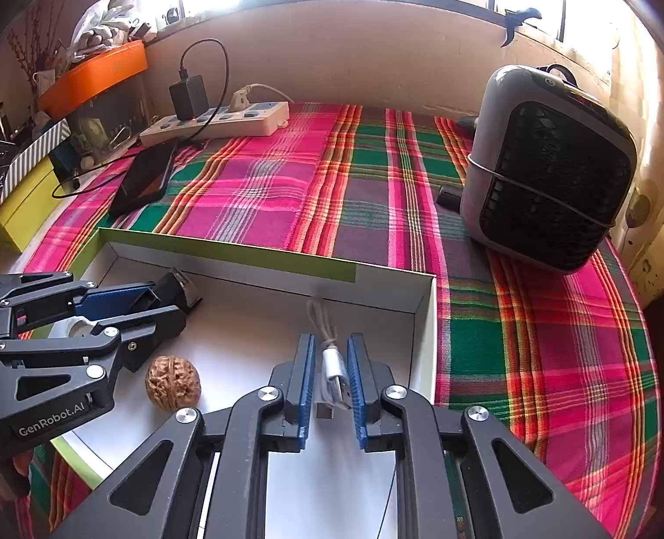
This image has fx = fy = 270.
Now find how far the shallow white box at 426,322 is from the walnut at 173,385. 11.5 cm
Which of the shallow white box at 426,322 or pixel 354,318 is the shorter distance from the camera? the shallow white box at 426,322
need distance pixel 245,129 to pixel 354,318 27.5 cm
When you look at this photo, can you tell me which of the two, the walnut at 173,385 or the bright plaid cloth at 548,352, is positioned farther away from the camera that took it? the bright plaid cloth
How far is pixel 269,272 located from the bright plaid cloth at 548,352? 17.3 cm
